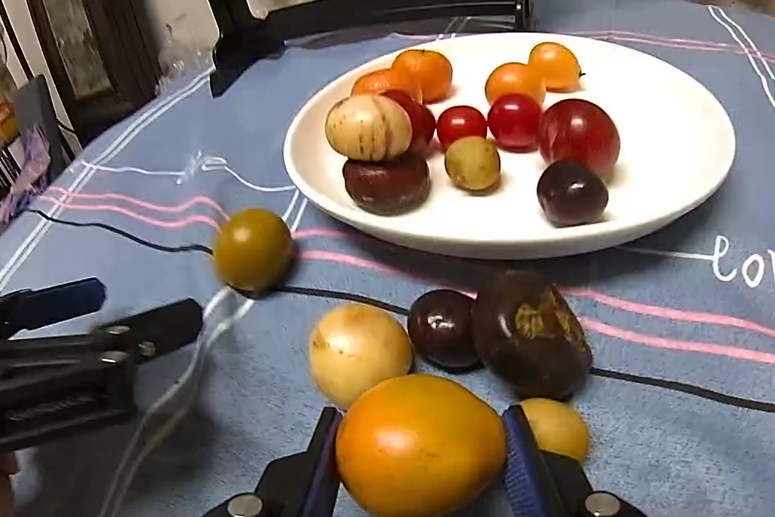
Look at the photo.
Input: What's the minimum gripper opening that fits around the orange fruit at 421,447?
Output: about 1.5 in
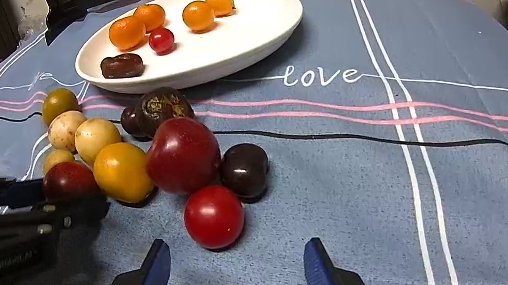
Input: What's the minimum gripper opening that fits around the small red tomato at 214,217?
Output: about 1.2 in
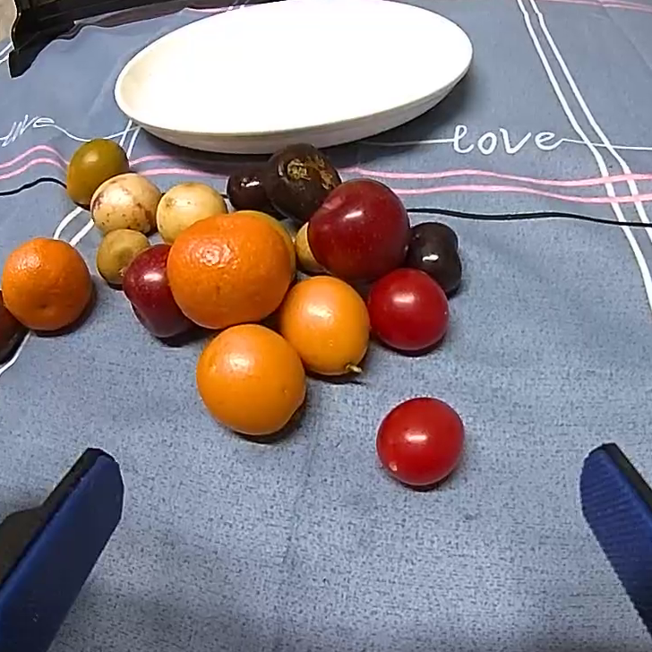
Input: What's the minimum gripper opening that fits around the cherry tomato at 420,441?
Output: about 1.2 in
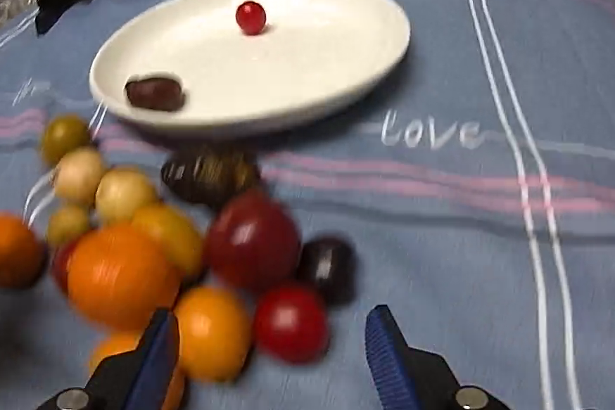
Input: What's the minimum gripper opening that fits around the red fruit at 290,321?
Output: about 1.2 in
